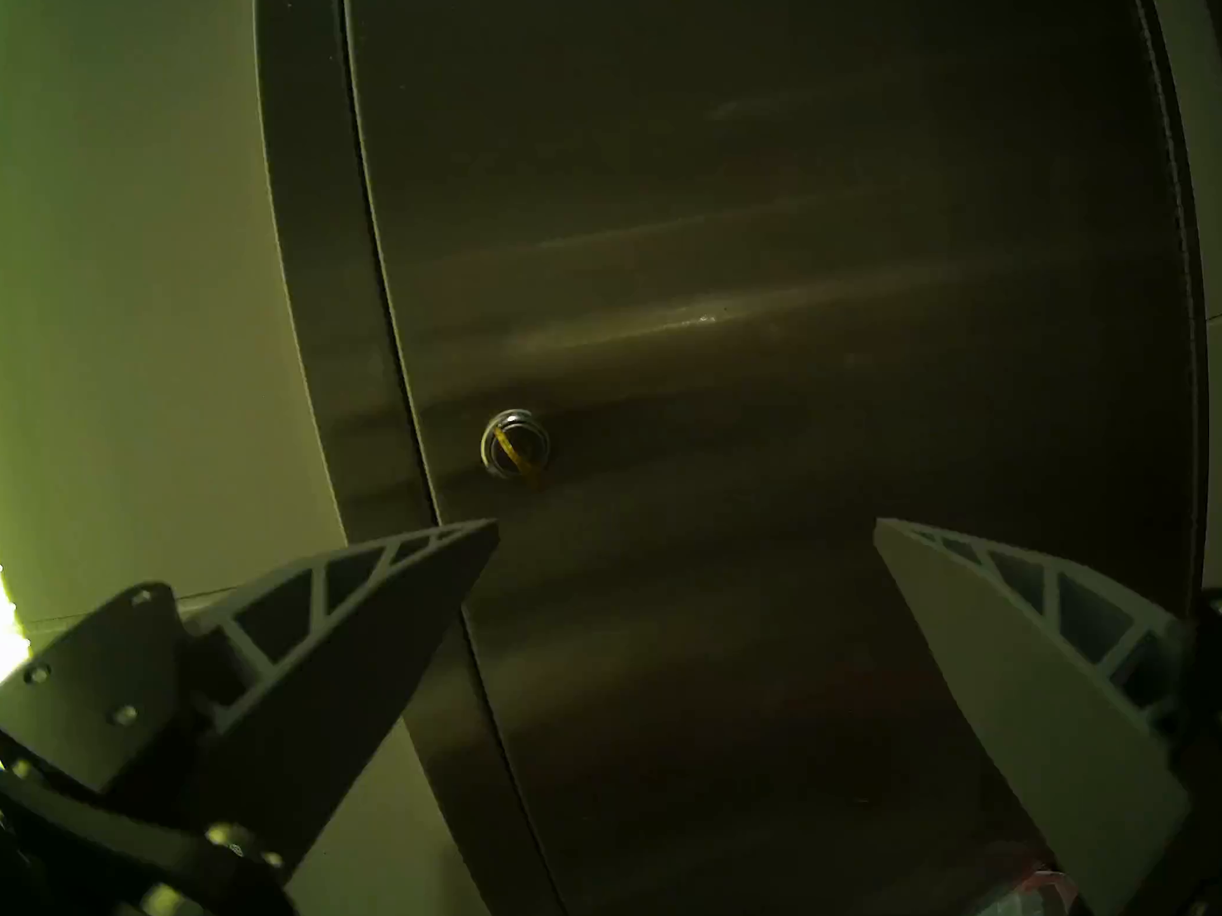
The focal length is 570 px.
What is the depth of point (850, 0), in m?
0.20
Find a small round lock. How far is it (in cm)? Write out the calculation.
Pixel: (516, 442)
Endpoints: (480, 444), (550, 444)
Span in pixels = 550 - 480 = 70 px
Physical span ≈ 2.0 cm
Distance = focal length · physical span / span in pixels = 570 · 2.0 / 70 = 16.3 cm
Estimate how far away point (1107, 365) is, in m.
0.26
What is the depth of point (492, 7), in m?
0.15
